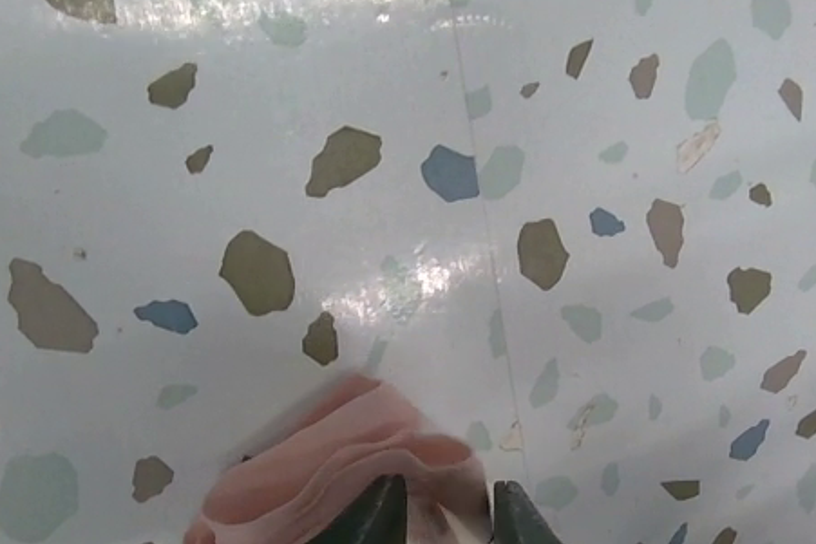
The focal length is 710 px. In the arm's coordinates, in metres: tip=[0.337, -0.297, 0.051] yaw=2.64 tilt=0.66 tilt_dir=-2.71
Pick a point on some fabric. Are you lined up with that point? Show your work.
Fabric: pixel (272, 501)
Going straight down, the gripper lands at: (420, 461)
Offset right in the image ~ -0.032 m
Offset up in the image ~ -0.007 m
Image right, in the arm's axes = (cos(yaw), sin(yaw)) = (cos(2.64), sin(2.64)) = (-0.877, 0.481)
Image up, in the arm's axes = (-sin(yaw), cos(yaw)) = (-0.481, -0.877)
Move = offset right * image right + offset up * image up = -0.032 * (-0.877, 0.481) + (-0.007) * (-0.481, -0.877) = (0.031, -0.009) m
New position = tip + move = (0.337, -0.297) + (0.031, -0.009) = (0.368, -0.306) m
Distance to move = sqrt(0.031**2 + (-0.009)**2) = 0.032 m
Lined up (within 0.02 m)? 0.032 >= 0.02, so no
